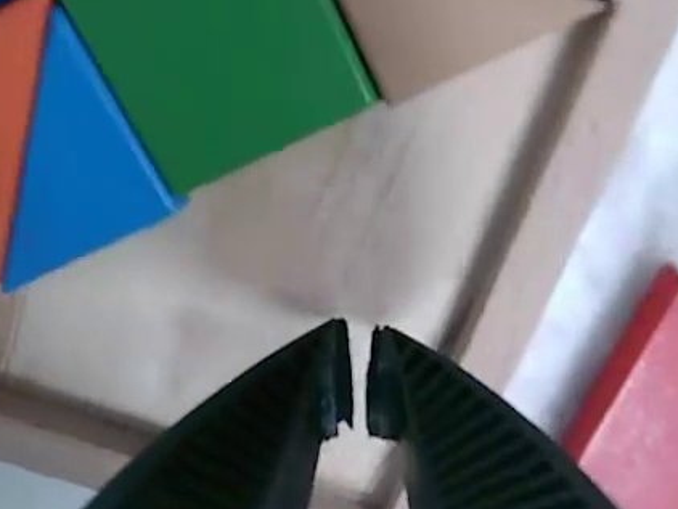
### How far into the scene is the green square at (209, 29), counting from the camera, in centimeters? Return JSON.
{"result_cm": 11.3}

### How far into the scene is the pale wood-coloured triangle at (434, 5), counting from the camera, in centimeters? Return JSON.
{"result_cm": 11.2}

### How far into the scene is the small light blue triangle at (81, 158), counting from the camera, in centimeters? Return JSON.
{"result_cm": 12.3}

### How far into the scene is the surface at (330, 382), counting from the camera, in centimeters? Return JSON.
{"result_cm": 11.4}

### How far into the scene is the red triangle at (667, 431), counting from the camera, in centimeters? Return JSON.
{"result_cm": 12.9}

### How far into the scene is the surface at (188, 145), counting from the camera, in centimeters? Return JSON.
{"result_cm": 11.9}

